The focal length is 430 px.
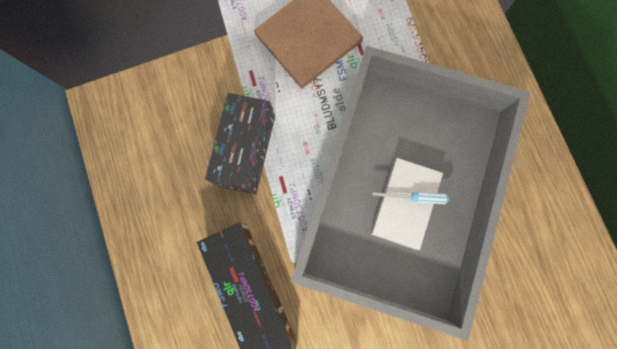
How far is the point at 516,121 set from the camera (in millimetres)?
640

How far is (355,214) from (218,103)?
0.30 m

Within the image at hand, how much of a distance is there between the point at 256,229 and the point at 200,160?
15.3 centimetres

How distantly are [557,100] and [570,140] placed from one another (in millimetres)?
106

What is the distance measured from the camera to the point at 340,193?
0.70 m

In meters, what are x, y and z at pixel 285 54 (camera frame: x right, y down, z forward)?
(-0.039, -0.206, 0.728)

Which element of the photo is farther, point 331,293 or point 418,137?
point 418,137

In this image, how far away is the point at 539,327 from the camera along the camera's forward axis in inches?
26.09

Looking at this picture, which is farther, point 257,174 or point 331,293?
point 257,174

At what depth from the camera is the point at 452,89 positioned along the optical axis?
2.267 feet

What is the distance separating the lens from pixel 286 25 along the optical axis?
0.74m

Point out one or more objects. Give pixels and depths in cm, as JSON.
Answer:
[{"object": "box", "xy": [308, 38], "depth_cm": 73.2}, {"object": "screwdriver", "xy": [420, 197], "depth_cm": 65.2}]

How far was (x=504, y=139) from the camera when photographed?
2.155 feet

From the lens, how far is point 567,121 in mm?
1056

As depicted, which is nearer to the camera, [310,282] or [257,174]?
[310,282]

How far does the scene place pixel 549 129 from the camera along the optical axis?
2.344 feet

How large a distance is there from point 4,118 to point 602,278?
908mm

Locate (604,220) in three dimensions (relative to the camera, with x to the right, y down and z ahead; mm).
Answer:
(731, 114, 1050)
